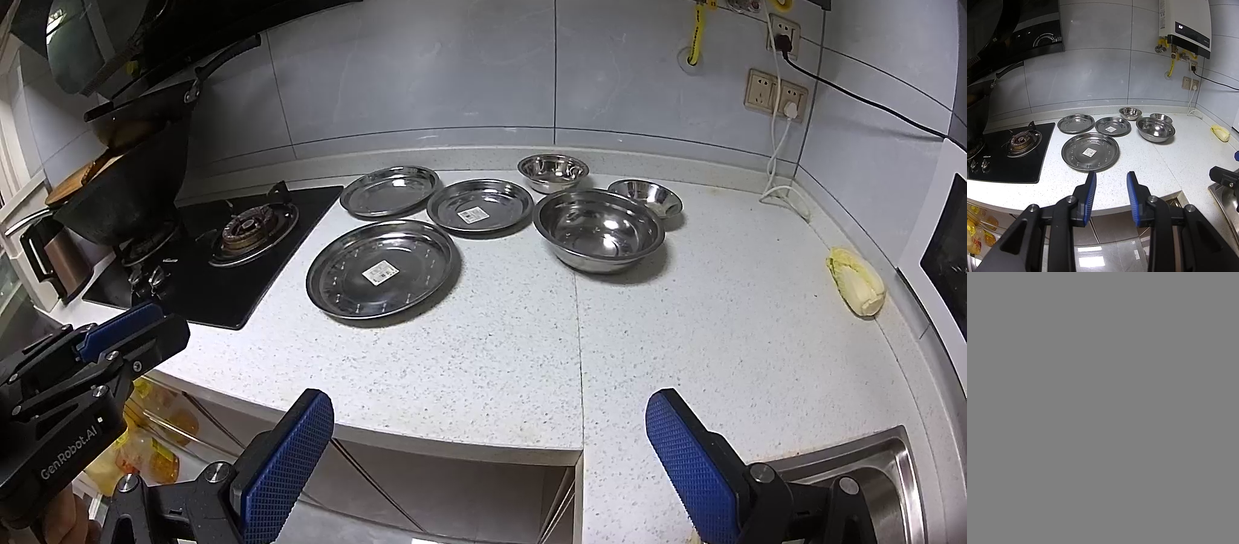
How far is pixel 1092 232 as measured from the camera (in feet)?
1.488

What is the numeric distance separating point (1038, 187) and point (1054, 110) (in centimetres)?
47.1

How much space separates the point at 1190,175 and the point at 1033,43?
83.4 centimetres

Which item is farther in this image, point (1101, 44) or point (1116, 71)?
point (1116, 71)

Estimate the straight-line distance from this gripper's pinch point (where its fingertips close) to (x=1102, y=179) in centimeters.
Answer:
24.0

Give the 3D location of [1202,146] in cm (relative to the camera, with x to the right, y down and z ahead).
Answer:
(46.1, 4.5, 46.4)

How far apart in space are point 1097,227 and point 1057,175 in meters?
0.256

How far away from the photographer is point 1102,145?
18.96 inches

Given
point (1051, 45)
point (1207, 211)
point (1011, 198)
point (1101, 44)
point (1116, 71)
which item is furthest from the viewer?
point (1116, 71)

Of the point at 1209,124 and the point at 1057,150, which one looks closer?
the point at 1057,150

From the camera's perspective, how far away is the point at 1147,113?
2.418 ft

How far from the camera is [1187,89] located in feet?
2.299

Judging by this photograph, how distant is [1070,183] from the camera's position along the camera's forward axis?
1.118 feet

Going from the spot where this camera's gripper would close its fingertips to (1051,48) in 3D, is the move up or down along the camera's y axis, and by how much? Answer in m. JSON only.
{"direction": "up", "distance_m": 0.434}

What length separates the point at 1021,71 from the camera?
1.704 ft

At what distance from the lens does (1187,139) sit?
511mm

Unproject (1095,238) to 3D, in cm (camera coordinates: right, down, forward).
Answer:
(-5.7, 57.2, 55.2)

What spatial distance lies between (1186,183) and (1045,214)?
1.294 feet

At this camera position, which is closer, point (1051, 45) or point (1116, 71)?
point (1051, 45)

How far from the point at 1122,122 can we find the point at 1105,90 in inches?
7.89

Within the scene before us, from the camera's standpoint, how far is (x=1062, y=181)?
34.6 cm

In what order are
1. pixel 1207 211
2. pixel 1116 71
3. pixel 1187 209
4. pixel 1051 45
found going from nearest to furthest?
1. pixel 1187 209
2. pixel 1207 211
3. pixel 1051 45
4. pixel 1116 71

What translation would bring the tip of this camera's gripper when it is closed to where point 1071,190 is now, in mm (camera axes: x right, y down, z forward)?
(-96, 106, 193)

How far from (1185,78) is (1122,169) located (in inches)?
28.59

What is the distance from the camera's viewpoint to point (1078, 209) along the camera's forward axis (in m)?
0.071

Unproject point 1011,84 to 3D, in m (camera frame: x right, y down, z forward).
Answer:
(-0.513, -0.292, 0.542)

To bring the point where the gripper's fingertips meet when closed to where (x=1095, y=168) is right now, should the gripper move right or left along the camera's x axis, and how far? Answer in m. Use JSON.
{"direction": "left", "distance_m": 0.030}
